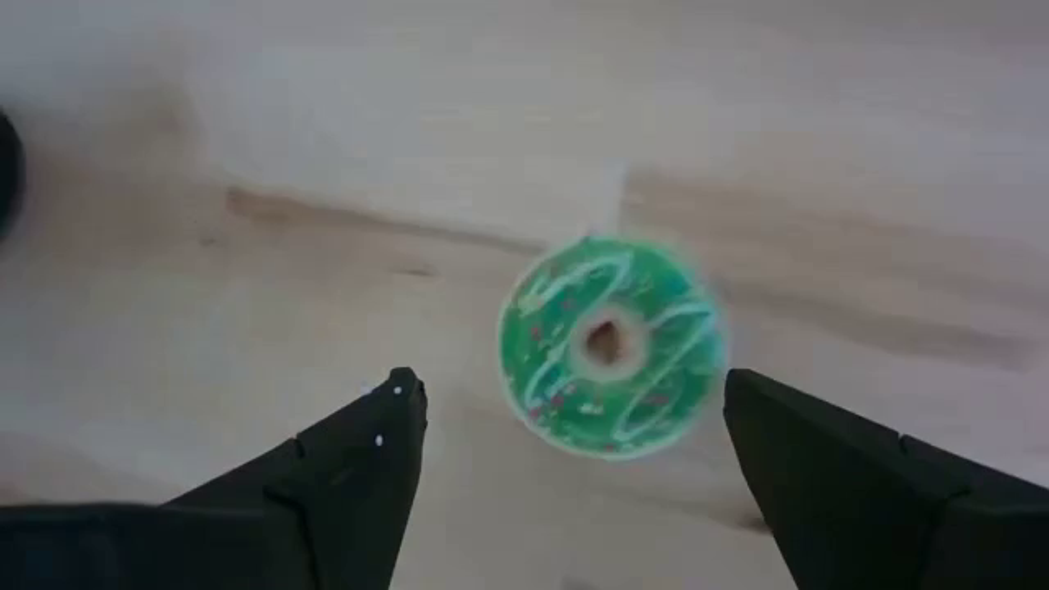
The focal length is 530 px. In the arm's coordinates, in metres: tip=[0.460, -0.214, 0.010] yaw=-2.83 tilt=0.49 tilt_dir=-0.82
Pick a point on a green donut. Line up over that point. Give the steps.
Green donut: at (613, 361)
Where the gripper would land: (579, 388)
Offset right in the image ≈ 0.007 m
Offset up in the image ≈ 0.005 m
Image right, in the arm's axes = (cos(yaw), sin(yaw)) = (cos(-2.83), sin(-2.83)) = (-0.952, -0.307)
Image up, in the arm's axes = (-sin(yaw), cos(yaw)) = (0.307, -0.952)
Move = offset right * image right + offset up * image up = 0.007 * (-0.952, -0.307) + 0.005 * (0.307, -0.952) = (-0.005, -0.007) m
Goal = tip + move = (0.460, -0.214) + (-0.005, -0.007) = (0.455, -0.221) m
Distance to move = sqrt((-0.005)^2 + (-0.007)^2) = 0.009 m
Lined up already (within 0.02 m)? 0.009 < 0.02, so yes
